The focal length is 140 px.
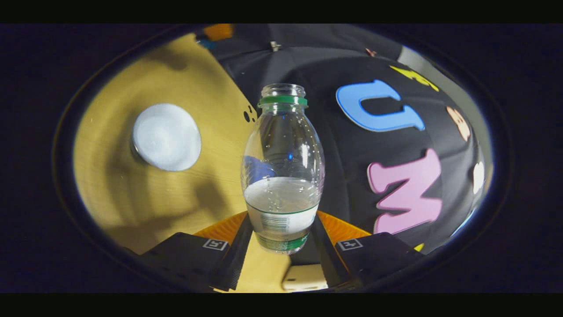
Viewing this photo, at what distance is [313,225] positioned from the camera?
0.125 meters

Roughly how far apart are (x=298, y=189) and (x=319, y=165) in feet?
0.078

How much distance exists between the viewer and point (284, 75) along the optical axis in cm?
55.6

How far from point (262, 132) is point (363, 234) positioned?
113 millimetres

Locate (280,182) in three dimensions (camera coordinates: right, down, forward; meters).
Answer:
(0.002, 0.008, 0.094)

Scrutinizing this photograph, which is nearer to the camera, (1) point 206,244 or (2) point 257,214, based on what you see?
(1) point 206,244

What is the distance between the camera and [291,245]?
120 mm

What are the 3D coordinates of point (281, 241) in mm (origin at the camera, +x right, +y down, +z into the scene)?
(3, 70, 116)

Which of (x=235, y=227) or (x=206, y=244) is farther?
(x=235, y=227)

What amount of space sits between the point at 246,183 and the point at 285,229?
0.051m

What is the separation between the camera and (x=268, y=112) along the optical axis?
9.4 centimetres

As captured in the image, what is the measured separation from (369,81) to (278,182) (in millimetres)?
771

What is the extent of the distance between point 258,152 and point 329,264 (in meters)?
0.096

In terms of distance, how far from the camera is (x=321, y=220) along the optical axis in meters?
0.121

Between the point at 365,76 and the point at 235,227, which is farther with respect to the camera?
the point at 365,76

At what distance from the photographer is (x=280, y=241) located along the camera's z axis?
11.5 centimetres

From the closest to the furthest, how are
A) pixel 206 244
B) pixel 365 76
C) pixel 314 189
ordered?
pixel 206 244 < pixel 314 189 < pixel 365 76

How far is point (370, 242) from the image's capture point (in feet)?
0.229

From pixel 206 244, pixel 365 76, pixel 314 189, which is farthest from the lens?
pixel 365 76

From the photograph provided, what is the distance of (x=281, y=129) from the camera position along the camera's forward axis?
9.0 cm

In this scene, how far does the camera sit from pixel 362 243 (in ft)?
0.234

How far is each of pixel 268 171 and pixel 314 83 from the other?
66.9cm

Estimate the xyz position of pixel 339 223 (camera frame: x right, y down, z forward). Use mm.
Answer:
(54, 51, 113)
